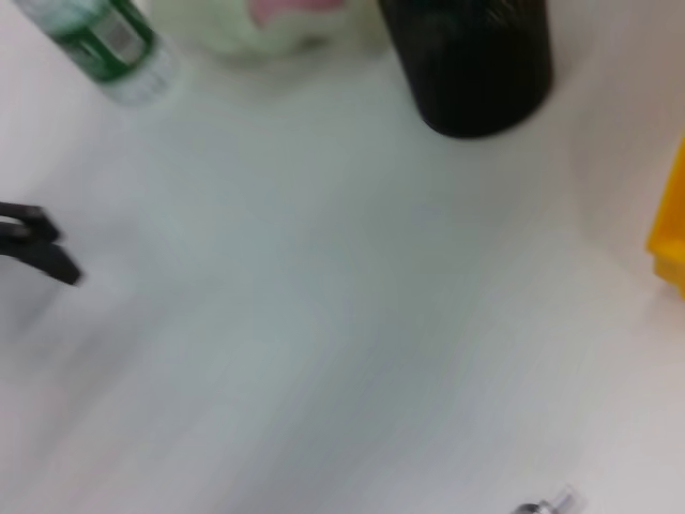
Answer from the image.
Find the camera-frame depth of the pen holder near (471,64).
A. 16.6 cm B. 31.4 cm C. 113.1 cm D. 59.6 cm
B
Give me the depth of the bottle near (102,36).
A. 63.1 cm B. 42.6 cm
B
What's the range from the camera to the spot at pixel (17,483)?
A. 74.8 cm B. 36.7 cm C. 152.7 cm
B
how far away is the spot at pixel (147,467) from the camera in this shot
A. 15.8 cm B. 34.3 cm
B
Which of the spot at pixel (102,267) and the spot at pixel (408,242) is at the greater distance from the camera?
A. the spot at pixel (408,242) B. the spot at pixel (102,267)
B
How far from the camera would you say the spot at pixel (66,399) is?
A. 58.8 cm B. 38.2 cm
B
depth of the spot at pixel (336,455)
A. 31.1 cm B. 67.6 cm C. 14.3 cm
A
